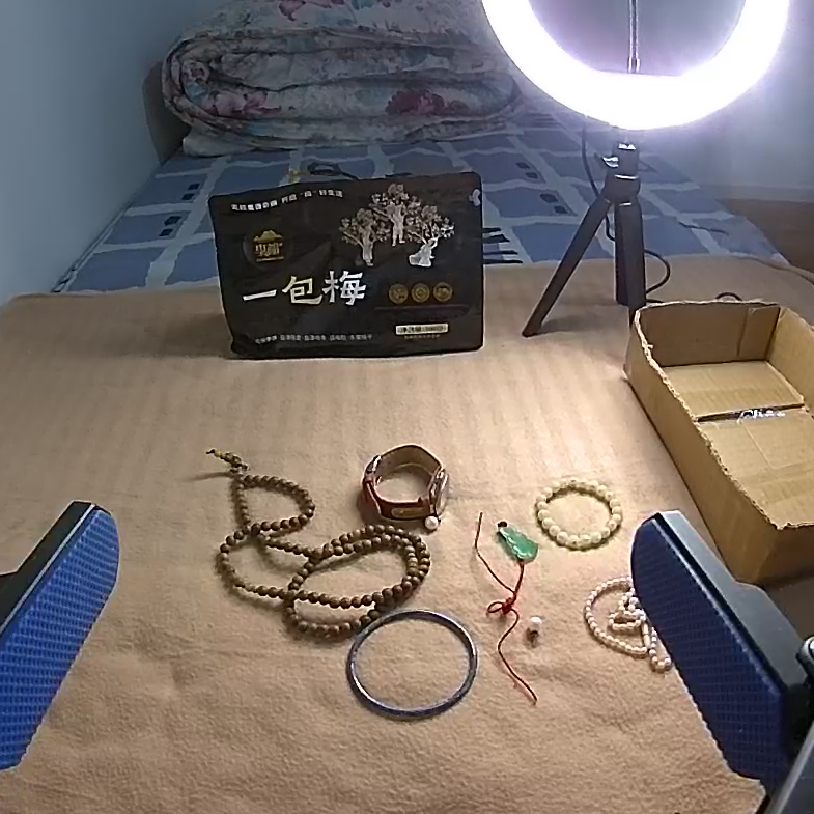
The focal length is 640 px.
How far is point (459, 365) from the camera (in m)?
0.567
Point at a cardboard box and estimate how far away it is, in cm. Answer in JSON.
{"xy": [801, 472], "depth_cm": 40.5}
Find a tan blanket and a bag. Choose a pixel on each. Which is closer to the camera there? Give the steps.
Tan blanket: at (207, 776), depth ≈ 26.4 cm
Bag: at (328, 265), depth ≈ 56.9 cm
Comparison: 26.4 < 56.9
Closer to the camera: tan blanket
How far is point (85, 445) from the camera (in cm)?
48.5
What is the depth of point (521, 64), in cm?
45.5
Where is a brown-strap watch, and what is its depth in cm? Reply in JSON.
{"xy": [426, 509], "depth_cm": 41.0}
